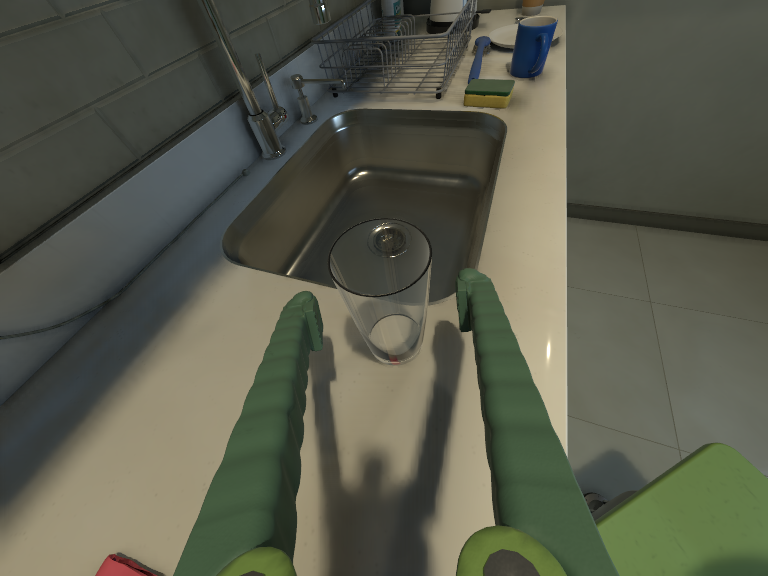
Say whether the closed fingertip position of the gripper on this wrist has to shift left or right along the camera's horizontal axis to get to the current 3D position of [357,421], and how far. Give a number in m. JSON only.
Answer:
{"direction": "left", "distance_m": 0.029}

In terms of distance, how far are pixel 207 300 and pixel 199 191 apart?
0.239 m

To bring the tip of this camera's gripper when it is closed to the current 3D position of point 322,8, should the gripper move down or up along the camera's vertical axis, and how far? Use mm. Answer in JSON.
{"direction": "up", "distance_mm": 385}

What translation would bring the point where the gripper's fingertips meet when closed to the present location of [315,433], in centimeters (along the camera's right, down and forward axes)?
(-7.0, 12.9, 3.7)

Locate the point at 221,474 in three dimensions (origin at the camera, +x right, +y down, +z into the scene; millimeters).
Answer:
(-45, 52, 77)

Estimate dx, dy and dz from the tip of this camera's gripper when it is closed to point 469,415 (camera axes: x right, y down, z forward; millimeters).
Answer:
(78, 108, 30)

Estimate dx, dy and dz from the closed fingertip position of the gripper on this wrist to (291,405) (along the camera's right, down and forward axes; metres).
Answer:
(-0.040, 0.033, -0.124)

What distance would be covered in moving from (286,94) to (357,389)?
68.7cm

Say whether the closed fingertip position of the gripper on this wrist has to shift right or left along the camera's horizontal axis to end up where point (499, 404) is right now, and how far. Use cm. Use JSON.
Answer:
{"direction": "right", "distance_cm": 3.3}

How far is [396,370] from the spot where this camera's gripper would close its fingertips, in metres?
0.099

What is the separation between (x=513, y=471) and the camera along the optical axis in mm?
66

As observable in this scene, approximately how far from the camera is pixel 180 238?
47.3 centimetres

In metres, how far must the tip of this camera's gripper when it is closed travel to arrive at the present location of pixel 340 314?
0.128

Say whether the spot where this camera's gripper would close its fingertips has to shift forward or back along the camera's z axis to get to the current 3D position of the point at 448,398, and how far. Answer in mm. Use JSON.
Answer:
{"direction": "forward", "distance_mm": 41}

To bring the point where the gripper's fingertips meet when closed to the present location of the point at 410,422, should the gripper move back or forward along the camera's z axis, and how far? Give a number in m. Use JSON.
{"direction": "forward", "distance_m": 0.032}

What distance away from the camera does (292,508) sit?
0.272 feet

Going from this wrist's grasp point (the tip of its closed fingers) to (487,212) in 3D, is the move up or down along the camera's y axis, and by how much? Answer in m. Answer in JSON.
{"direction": "up", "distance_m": 0.127}

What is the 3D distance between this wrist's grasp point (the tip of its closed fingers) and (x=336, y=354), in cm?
11.8

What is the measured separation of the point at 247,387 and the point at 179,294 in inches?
7.80

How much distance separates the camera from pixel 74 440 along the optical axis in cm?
29.4
